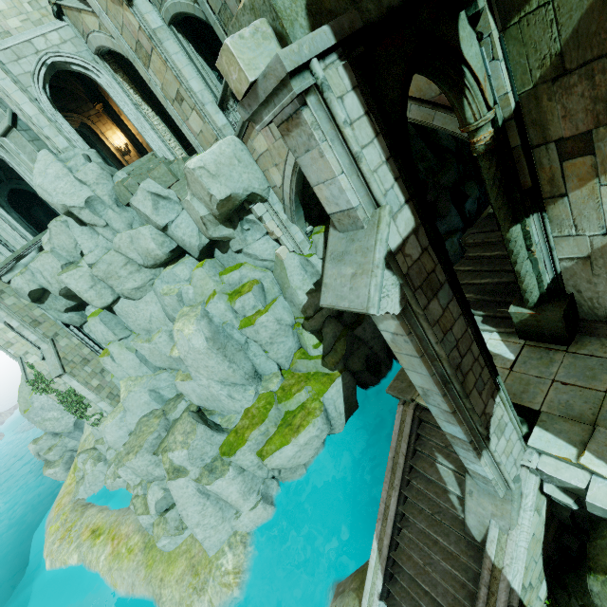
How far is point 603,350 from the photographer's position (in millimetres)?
6195

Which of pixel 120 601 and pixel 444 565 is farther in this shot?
pixel 120 601

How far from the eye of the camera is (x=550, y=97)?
4586 millimetres

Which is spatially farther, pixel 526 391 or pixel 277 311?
pixel 277 311

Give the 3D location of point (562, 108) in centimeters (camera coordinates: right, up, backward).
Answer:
(392, 295, -459)

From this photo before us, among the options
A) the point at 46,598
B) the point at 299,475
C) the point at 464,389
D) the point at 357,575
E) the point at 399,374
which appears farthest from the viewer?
the point at 46,598

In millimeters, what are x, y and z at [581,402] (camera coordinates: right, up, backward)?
(5281, -1880, -5758)

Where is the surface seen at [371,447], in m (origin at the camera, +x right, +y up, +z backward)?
(3.10, -6.57, -13.88)

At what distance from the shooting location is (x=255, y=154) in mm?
11984

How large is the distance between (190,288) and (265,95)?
13486 millimetres

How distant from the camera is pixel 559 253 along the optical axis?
6.09 m

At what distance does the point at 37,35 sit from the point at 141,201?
8167mm

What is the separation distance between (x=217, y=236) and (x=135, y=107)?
8.03 m

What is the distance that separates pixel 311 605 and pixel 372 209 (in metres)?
13.6

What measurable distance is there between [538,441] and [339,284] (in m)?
5.22

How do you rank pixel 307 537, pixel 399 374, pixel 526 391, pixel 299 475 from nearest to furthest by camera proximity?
1. pixel 526 391
2. pixel 399 374
3. pixel 307 537
4. pixel 299 475

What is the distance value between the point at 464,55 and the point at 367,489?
13.7 m

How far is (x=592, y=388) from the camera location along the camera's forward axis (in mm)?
5824

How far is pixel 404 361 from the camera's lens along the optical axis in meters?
4.42

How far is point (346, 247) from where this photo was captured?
11.8ft

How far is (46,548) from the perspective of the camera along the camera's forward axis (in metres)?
20.7

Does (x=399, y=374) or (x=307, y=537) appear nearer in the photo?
(x=399, y=374)

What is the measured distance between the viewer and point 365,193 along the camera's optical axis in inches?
126
